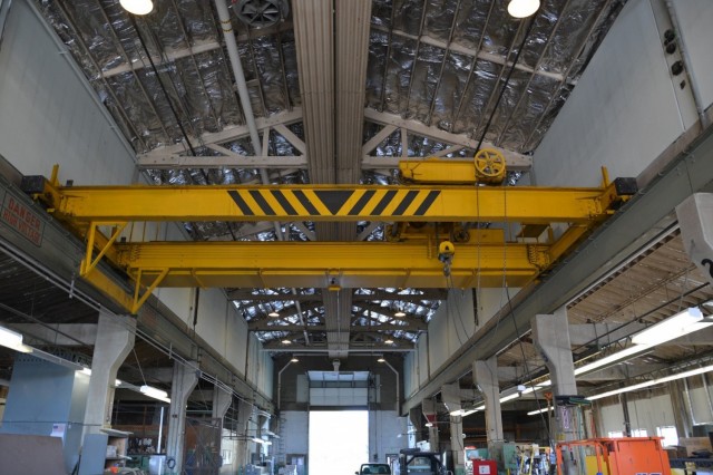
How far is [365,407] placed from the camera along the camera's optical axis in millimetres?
37719

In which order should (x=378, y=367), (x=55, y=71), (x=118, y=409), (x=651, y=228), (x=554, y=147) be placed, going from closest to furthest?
(x=651, y=228) < (x=55, y=71) < (x=554, y=147) < (x=118, y=409) < (x=378, y=367)

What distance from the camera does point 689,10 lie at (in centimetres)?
657

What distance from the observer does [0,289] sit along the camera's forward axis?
10805mm

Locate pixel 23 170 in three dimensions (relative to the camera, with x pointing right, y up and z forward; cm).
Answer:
(-494, 100, 805)

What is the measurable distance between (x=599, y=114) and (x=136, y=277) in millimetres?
8842

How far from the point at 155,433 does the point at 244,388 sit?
4.27 m

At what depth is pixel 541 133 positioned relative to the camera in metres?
11.8

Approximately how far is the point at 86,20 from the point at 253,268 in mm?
5169

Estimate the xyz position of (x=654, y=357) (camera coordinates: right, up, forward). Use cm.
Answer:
(1016, -408, 1848)

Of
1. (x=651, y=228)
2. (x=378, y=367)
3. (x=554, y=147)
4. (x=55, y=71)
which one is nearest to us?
(x=651, y=228)

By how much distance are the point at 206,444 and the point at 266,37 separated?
39.5ft

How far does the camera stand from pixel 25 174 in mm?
8062

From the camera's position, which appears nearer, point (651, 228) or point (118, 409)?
point (651, 228)

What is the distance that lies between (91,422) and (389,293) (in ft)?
43.5

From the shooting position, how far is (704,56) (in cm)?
630

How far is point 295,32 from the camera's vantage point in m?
8.32

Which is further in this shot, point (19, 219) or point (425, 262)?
point (425, 262)

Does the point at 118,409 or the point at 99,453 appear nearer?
the point at 99,453

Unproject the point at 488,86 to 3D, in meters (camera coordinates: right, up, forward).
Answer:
(2.72, 3.11, 11.16)

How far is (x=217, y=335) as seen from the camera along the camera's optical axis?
20328 mm

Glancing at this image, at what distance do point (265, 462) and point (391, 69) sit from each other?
24532 millimetres

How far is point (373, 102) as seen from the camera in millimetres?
12594
